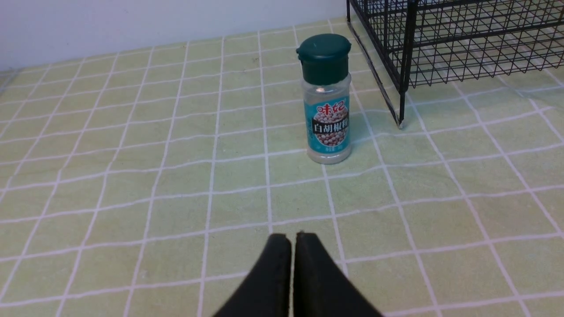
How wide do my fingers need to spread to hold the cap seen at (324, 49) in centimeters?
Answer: Around 3.4 cm, I'd say.
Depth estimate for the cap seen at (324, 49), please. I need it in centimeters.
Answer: Maybe 27.9 cm.
